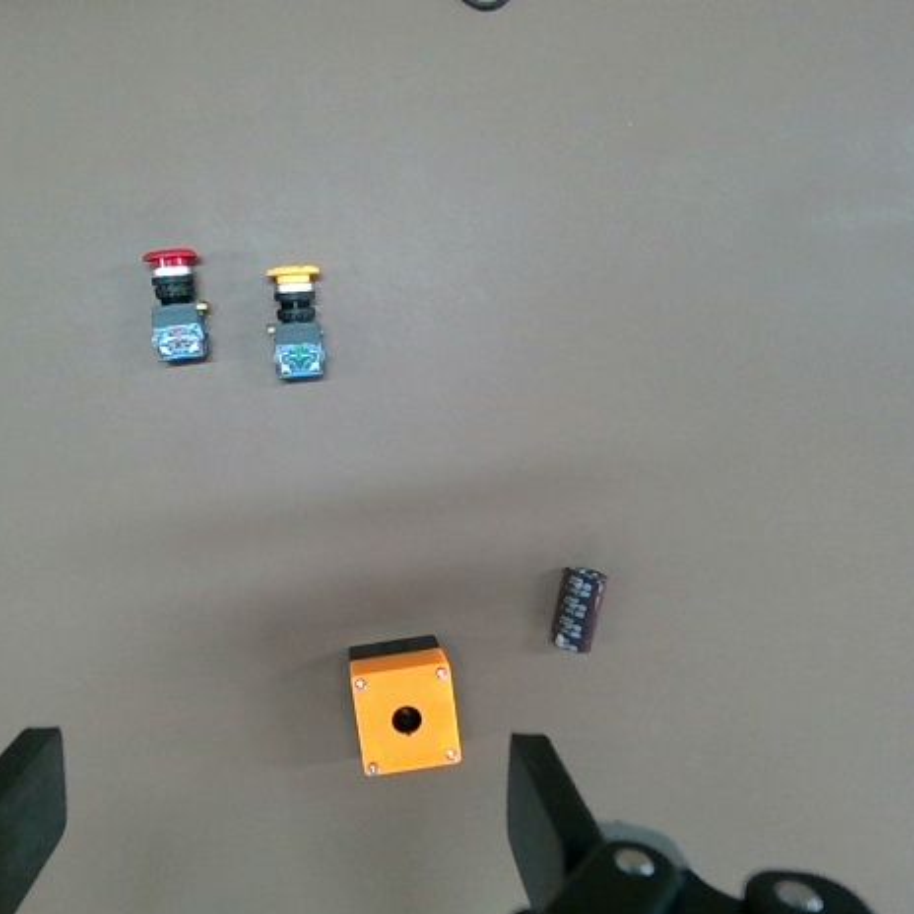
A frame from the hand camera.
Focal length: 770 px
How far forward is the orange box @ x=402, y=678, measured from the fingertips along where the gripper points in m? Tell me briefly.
About 0.375 metres, forward only.

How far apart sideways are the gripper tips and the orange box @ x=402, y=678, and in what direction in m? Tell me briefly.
Close to 0.057 metres right.

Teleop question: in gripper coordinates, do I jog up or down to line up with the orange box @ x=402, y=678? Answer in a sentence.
Shift down.

